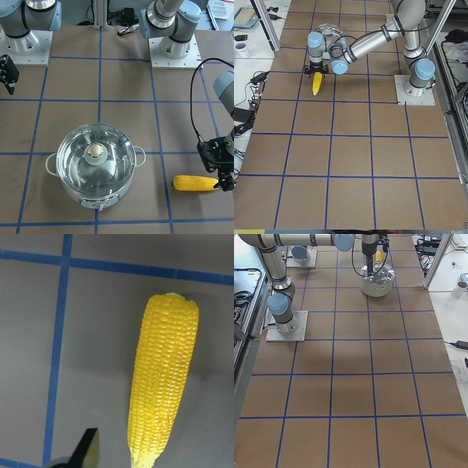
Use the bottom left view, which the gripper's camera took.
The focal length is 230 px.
gap fingertips the corn at (164, 390) (centimetres) ... 4.3
